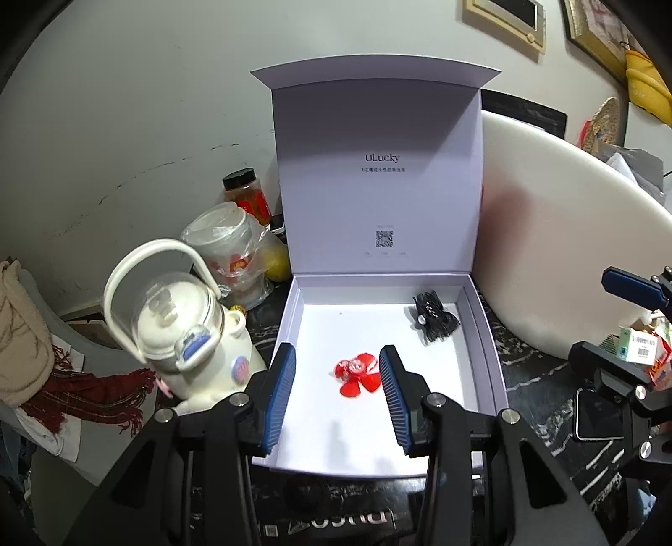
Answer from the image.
Depth to point x=237, y=433, please. Tell me briefly.
=> The depth of point x=237, y=433 is 6 centimetres.
Determine the distance from point x=237, y=433 to point x=199, y=351. Tell me briefly.
=> The segment joining point x=237, y=433 and point x=199, y=351 has a length of 10 centimetres.
Let me know the depth of point x=199, y=351. Tell me briefly.
=> The z-distance from the camera to point x=199, y=351 is 15 centimetres.
